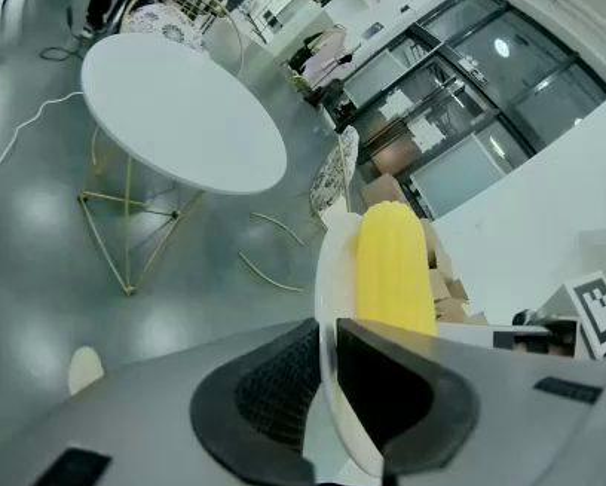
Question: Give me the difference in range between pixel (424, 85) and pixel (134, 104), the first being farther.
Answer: 286.4 cm

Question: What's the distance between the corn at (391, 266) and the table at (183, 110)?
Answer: 45.3 cm

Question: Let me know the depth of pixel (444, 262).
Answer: 235.7 cm

